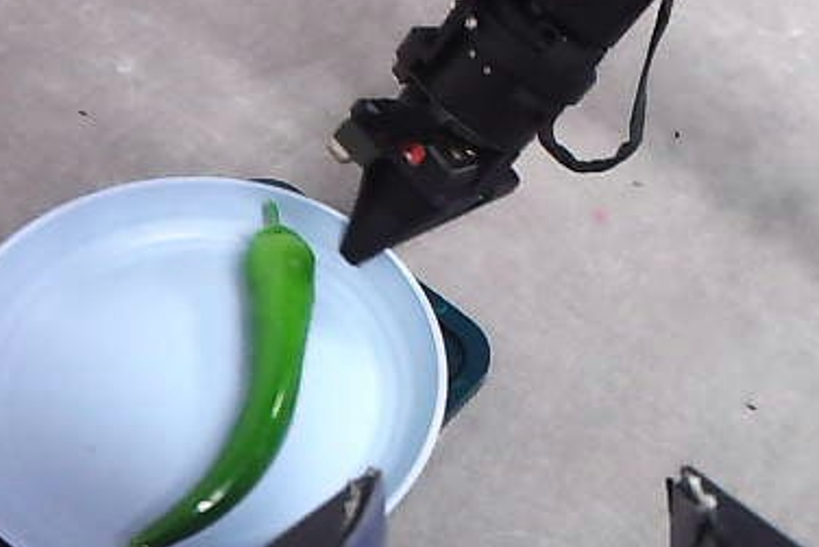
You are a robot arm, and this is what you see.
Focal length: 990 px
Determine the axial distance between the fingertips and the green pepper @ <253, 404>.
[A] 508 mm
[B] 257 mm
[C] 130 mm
B

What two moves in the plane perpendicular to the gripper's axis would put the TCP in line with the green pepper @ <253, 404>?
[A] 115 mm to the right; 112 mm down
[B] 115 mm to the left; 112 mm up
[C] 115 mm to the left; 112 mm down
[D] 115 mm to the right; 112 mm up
C

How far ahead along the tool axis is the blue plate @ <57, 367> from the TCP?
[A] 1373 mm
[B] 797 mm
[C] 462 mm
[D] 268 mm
D

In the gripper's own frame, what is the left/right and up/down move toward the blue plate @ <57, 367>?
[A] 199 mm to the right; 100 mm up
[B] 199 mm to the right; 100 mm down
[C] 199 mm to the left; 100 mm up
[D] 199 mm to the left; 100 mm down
D

